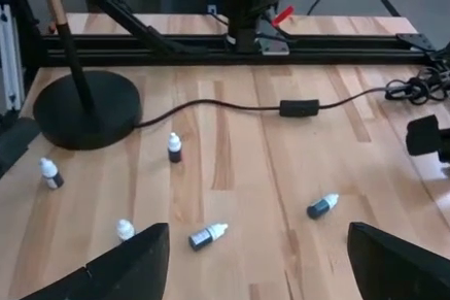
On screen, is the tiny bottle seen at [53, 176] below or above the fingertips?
above
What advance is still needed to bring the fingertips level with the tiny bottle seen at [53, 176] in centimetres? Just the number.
29.5
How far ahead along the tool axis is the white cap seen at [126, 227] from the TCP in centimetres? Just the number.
22.6
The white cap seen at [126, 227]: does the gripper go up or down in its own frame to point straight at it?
down
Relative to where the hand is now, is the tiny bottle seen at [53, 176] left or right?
left
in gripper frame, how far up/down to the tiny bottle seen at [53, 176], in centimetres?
down 8.2
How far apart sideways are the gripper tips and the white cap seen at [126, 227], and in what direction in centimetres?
left 12.9
